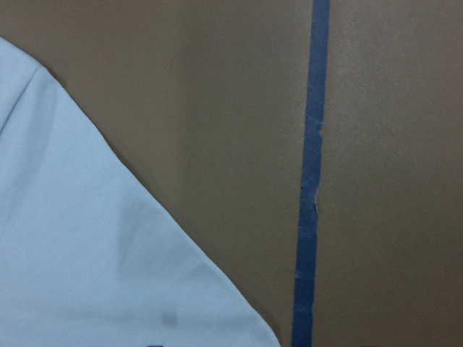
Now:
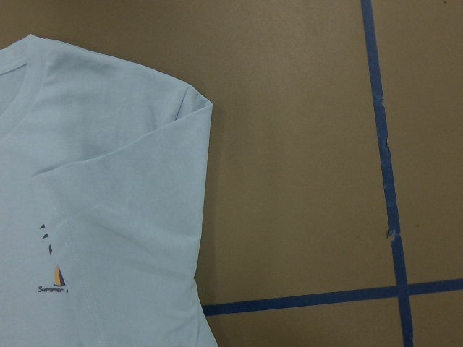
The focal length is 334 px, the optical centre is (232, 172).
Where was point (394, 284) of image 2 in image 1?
out of view
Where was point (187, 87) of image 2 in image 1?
[35, 68]
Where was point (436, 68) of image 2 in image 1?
[426, 84]
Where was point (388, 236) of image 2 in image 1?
out of view
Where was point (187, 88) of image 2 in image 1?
[35, 70]
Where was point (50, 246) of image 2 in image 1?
out of view
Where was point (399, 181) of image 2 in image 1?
[325, 269]
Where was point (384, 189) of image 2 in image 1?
[295, 279]
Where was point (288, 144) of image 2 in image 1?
[155, 173]
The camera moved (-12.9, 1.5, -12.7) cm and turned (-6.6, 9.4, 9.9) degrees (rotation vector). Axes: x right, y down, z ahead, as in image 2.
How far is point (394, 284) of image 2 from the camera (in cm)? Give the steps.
In image 1: out of view, so can't triangulate
Estimated depth ≈ 30.0 cm
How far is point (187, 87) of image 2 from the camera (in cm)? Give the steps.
In image 1: (35, 68)
Lens distortion: small
Without the rotation = (35, 68) rotated by (6.6, -9.4, -9.9) degrees = (-80, 55)
Shift in x = -80 − 187 = -267 px
Pixels from centre = -80 − 232 = -312 px
Depth = (focal length × move right − pixels from centre × move ahead) ÷ shift = (334 × (-12.9) − (-312) × (-12.7)) ÷ (-267) = (-4308.6 − 3962.4) ÷ (-267) = -8271 ÷ (-267) = 31.0 cm
